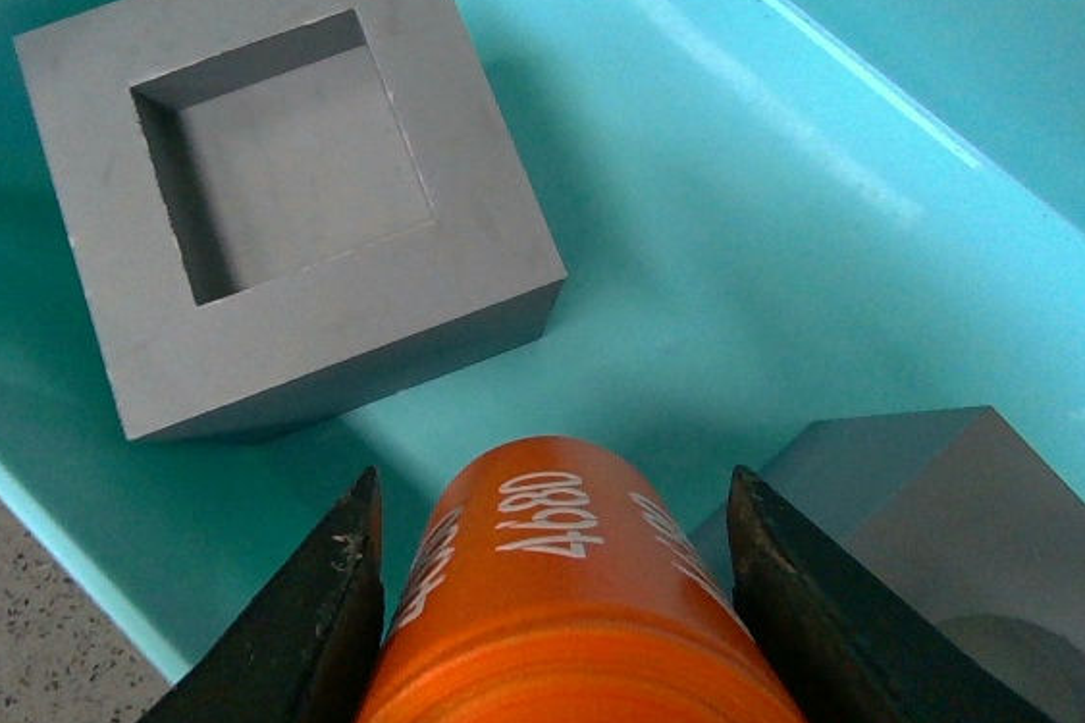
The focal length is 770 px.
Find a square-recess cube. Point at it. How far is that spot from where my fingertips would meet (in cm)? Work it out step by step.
Where the fingertips would meet: pixel (531, 492), depth ≈ 10.0 cm
Square-recess cube: pixel (309, 234), depth ≈ 16.1 cm
Ahead = object depth − fingertip depth = 16.1 − 10.0 = 6.1 cm
Right of the fingertips ≈ -4.2 cm
Down from the fingertips ≈ -4.0 cm
Straight-line distance = √(ahead² + right² + down²) = √(6.1² + (-4.2)² + (-4.0)²) = 8.4 cm
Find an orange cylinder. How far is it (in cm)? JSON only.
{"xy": [567, 639], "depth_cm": 6.2}
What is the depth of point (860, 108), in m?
0.236
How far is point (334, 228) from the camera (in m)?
0.160
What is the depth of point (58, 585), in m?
0.220
